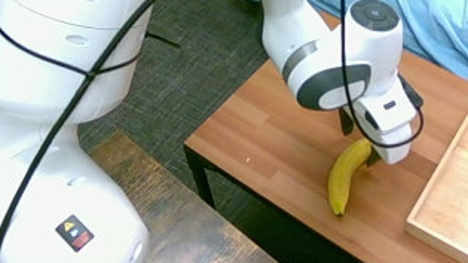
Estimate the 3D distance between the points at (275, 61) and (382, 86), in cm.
16.7
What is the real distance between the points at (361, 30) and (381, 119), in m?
0.160
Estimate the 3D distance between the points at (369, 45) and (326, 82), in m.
0.078
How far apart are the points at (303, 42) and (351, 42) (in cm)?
6.9
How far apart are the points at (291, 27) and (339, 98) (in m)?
0.126
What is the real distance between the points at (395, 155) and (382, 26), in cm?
23.9
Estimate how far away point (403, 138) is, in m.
0.924
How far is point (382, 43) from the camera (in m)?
0.818
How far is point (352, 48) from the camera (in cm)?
81.1
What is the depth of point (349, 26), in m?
0.821
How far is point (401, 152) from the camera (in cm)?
94.4
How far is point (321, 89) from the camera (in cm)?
80.0
